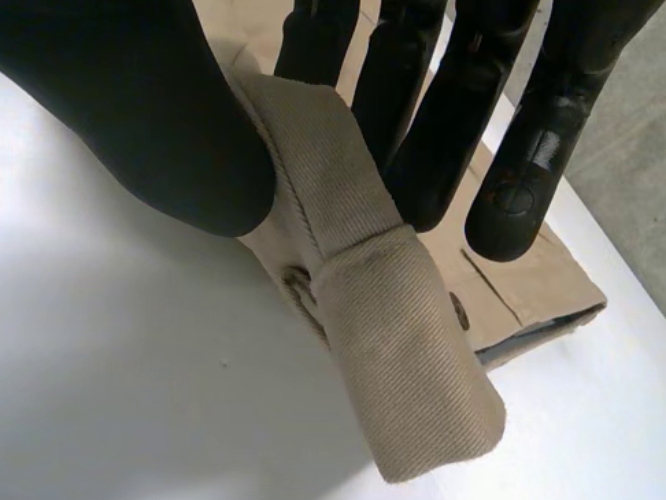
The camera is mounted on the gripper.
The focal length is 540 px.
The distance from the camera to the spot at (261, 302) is 8.4 inches.
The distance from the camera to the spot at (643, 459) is 14.2 inches.
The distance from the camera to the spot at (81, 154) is 8.0 inches.
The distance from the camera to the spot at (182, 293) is 7.7 inches.
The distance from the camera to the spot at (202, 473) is 6.4 inches.
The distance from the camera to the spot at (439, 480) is 8.8 inches.
